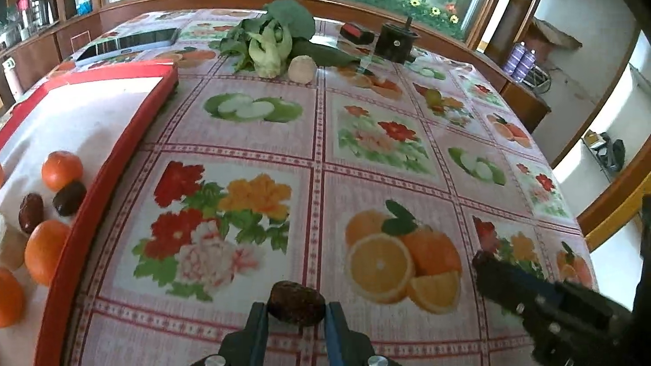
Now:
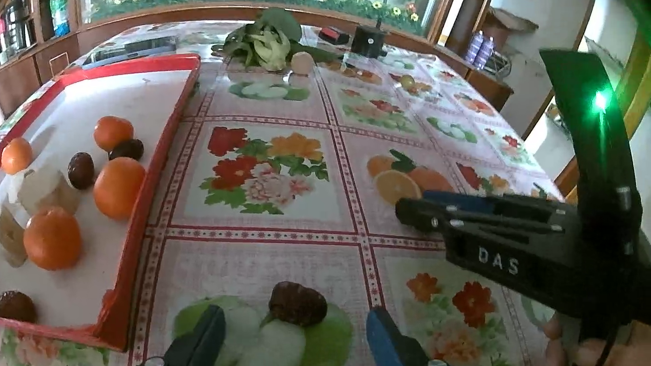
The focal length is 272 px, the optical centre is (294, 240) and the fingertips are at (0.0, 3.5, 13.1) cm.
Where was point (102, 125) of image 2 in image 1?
[48, 164]
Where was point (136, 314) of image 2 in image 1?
out of view
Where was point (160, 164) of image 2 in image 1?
[96, 218]
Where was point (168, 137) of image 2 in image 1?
[105, 183]
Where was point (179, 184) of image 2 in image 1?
[114, 244]
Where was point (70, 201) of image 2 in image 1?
[16, 252]
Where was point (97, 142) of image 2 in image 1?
[45, 183]
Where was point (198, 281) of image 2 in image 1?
out of view
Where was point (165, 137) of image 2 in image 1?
[98, 187]
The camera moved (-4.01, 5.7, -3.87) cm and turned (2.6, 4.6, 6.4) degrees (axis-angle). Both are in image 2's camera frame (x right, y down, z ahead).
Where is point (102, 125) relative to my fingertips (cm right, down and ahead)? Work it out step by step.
Match in image 1: (48, 164)
Lens distortion: too large to triangulate
Estimated depth ≈ 14.7 cm
Right of the camera ≈ -13.9 cm
Down from the camera ≈ -8.3 cm
From the fingertips = (right, down, depth) − fingertips = (-13.9, -8.3, 14.7) − (0.0, 3.5, 13.1) = (-13.9, -11.8, 1.6) cm
Between the fingers? no
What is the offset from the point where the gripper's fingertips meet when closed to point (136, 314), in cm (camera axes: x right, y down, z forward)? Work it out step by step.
Match in image 1: out of view, so can't triangulate
Estimated depth ≈ 11.4 cm
Right of the camera ≈ -7.8 cm
Down from the camera ≈ 3.6 cm
From the fingertips = (right, down, depth) − fingertips = (-7.8, 3.6, 11.4) − (0.0, 3.5, 13.1) = (-7.8, 0.1, -1.7) cm
Between the fingers? no
